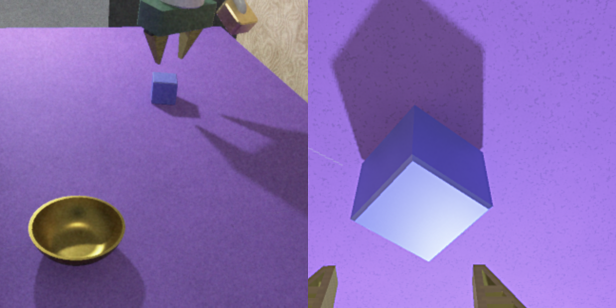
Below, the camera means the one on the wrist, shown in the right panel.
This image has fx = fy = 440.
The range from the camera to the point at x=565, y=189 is 224 millimetres.
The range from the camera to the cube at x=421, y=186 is 165 millimetres.
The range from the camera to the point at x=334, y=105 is 188 millimetres.
